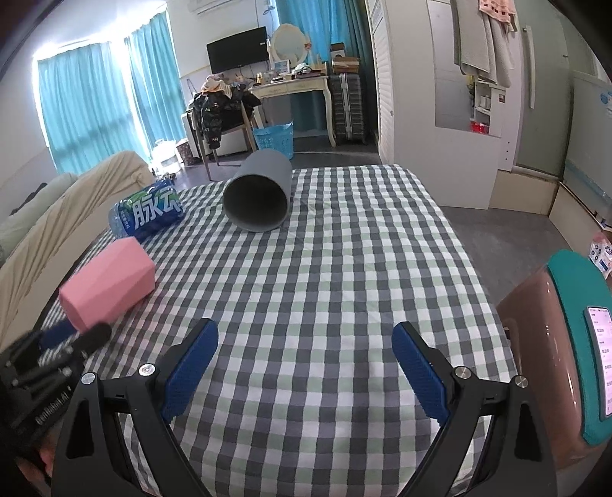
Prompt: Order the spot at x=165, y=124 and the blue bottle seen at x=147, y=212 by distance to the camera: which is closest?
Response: The blue bottle seen at x=147, y=212.

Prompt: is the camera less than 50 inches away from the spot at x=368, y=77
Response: No.

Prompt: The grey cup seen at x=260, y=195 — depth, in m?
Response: Roughly 0.302 meters.

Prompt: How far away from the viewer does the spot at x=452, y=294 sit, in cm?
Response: Roughly 16.1 centimeters.

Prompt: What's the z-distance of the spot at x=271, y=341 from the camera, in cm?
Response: Roughly 15.9 centimeters.

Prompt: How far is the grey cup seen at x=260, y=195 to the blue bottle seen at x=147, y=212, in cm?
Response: Roughly 16.3 centimeters.

